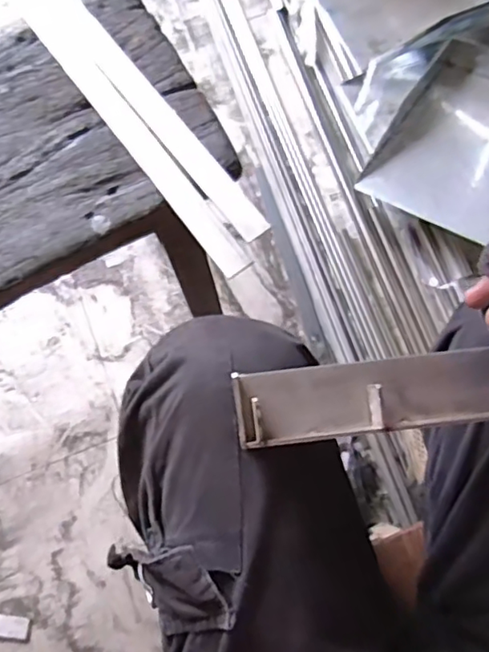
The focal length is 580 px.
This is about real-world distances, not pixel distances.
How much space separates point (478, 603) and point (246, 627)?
0.168 meters

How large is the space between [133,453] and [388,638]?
0.679ft

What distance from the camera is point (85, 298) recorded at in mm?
877

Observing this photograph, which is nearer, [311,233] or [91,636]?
[91,636]

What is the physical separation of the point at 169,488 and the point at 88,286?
566 millimetres

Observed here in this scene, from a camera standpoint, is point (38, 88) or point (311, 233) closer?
point (38, 88)

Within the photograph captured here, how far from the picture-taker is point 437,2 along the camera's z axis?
100.8 centimetres

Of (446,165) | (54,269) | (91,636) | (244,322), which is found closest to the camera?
(244,322)

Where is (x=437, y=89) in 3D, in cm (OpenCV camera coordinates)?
(32.0, -39.3, 95.7)

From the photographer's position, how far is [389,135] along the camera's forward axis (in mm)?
885

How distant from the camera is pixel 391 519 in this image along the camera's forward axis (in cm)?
79.2

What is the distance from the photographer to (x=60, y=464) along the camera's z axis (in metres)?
0.815

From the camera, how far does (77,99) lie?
0.512 metres

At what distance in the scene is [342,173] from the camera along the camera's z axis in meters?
0.914

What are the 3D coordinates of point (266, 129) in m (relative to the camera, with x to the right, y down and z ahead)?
(0.036, -0.325, 0.945)

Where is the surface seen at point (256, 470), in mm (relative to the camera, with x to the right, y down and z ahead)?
(7, 88, 355)

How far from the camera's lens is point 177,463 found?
1.212 ft

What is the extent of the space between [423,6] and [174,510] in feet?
3.274

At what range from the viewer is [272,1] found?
99.5cm

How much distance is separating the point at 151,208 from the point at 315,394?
0.736ft

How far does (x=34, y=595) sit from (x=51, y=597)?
2.4 cm

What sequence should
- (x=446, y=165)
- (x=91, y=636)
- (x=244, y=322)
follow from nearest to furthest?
1. (x=244, y=322)
2. (x=91, y=636)
3. (x=446, y=165)

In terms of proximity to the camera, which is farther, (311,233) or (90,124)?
(311,233)
